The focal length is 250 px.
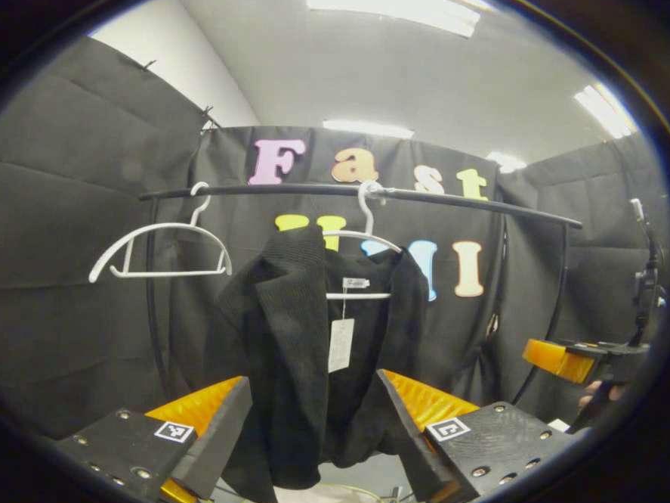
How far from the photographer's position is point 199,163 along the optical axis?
109.3cm

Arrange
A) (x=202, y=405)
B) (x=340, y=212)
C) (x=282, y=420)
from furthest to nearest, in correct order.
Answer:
(x=340, y=212)
(x=282, y=420)
(x=202, y=405)

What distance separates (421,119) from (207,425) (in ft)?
10.687

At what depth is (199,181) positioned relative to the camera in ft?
3.531

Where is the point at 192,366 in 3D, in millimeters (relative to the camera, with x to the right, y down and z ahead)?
(-699, 660, 926)

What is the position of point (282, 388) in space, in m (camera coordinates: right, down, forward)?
(-0.056, 0.176, 0.228)

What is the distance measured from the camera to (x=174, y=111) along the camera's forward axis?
87.0 centimetres

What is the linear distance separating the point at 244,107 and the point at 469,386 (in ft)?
10.508

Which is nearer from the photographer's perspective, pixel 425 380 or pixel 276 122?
pixel 425 380

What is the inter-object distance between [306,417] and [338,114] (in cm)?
319.7

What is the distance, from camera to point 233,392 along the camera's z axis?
0.377 feet

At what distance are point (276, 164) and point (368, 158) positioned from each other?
490 mm

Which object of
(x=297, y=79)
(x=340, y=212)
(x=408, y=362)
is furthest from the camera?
(x=297, y=79)

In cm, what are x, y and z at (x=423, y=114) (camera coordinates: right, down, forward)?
(111.2, -185.0, 233.1)

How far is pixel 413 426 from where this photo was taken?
0.076 m

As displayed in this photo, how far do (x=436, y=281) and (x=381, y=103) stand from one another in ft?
8.216

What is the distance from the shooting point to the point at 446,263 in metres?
0.952

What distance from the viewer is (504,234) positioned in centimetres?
90.3

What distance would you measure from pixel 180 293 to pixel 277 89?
2523 mm

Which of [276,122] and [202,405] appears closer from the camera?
[202,405]

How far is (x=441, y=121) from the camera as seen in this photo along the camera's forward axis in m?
2.339

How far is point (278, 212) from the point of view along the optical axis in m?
1.139
